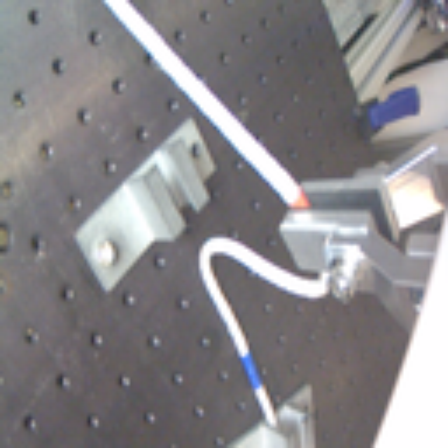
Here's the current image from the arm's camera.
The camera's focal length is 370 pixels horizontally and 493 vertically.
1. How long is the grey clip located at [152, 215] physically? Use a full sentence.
At its longest, the grey clip located at [152, 215] measures roughly 8.9 centimeters.
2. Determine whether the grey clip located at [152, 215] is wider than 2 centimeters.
yes
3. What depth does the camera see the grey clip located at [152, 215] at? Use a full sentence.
From the viewpoint of this photo, the grey clip located at [152, 215] is 19.5 centimeters away.
